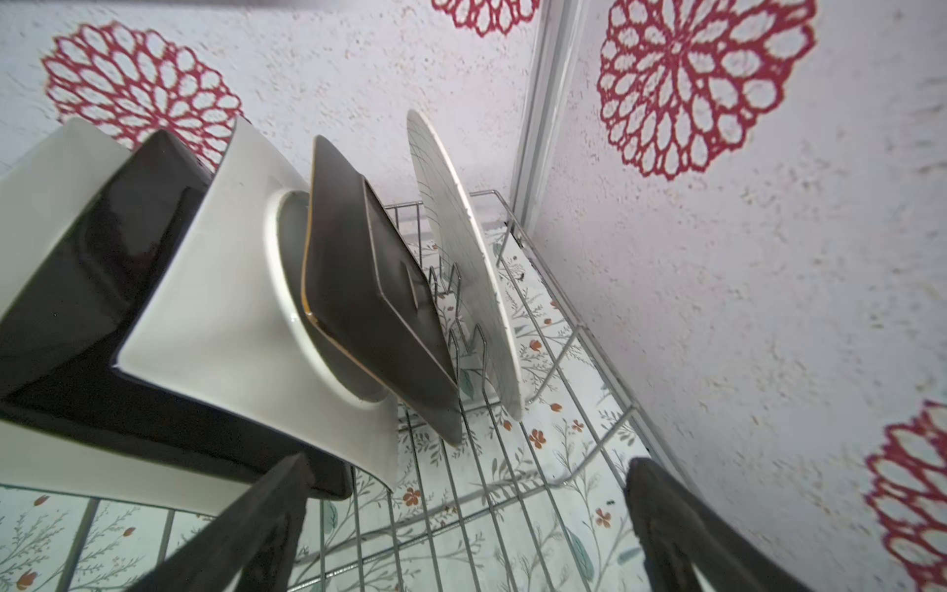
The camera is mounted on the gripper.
1. Fingertips: closer than 30 cm to the plate at (218, 342)?
Yes.
